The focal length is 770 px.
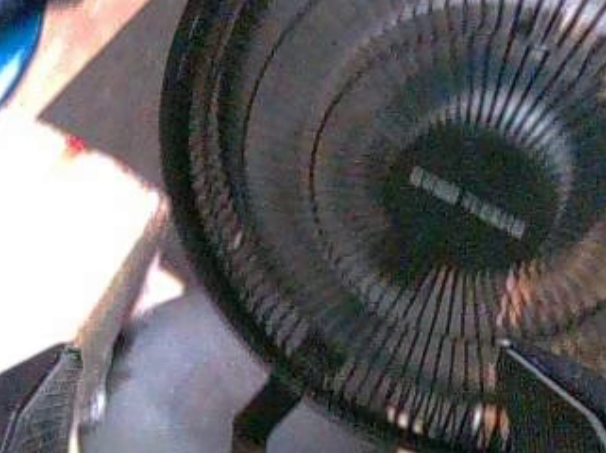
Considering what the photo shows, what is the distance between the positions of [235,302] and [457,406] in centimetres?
14.6

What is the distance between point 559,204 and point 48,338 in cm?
35.9

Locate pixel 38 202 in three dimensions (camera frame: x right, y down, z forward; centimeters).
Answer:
(-21.5, -2.0, 60.2)

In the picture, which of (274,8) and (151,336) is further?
(151,336)

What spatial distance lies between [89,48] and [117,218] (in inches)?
18.01

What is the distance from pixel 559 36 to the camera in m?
0.35

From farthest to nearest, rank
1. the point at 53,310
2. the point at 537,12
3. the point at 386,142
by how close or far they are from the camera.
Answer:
the point at 53,310, the point at 386,142, the point at 537,12

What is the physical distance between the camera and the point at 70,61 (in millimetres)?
981

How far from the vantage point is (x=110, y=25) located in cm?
104.1

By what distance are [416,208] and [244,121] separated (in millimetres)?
102

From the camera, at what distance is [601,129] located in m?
0.36

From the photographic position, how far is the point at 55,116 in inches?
36.78

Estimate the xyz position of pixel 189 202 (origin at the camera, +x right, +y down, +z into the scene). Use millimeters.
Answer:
(-68, -14, 448)

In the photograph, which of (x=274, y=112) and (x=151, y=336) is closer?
(x=274, y=112)

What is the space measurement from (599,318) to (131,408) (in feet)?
1.63

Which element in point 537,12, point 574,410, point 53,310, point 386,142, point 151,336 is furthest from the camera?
point 151,336

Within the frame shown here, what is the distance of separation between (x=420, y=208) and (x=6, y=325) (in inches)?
12.35

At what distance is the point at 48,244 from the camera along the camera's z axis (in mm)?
585

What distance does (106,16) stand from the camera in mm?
1045

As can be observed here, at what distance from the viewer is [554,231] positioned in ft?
1.27

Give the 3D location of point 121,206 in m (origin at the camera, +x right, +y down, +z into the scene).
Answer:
(-0.155, -0.017, 0.639)

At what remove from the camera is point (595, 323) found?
410mm
